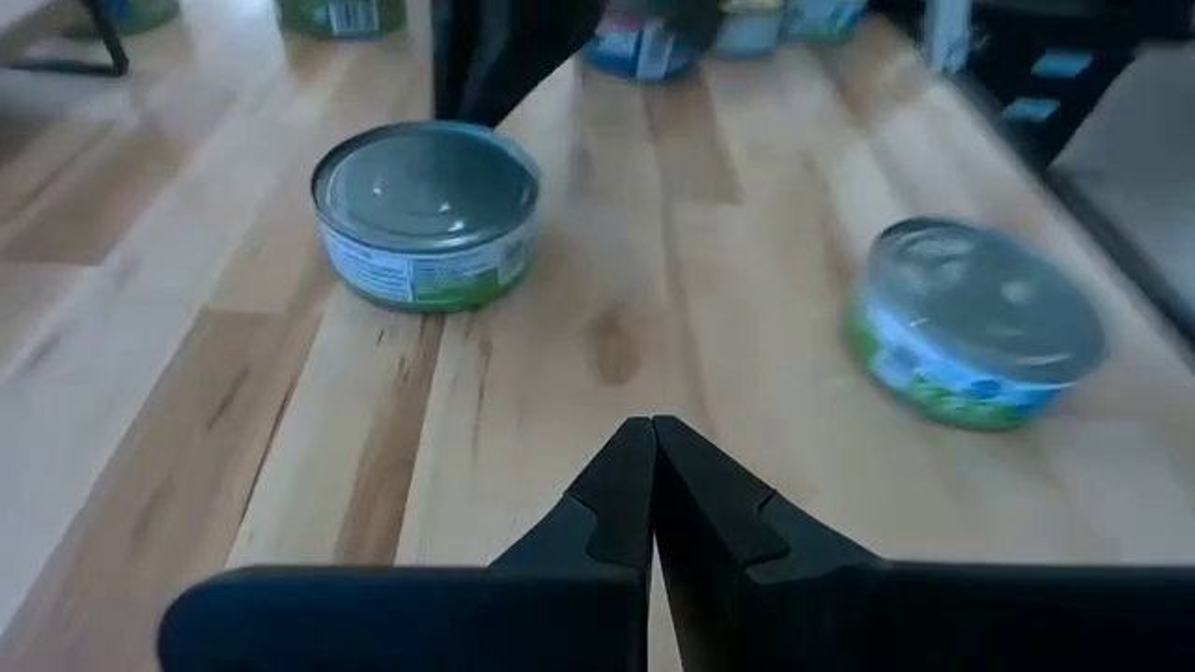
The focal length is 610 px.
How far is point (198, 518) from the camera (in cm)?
16.8
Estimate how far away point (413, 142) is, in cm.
23.7
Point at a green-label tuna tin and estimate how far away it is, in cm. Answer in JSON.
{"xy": [973, 329], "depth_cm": 20.6}
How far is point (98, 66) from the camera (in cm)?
31.8
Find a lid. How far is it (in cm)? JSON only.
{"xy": [424, 187], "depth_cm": 22.4}
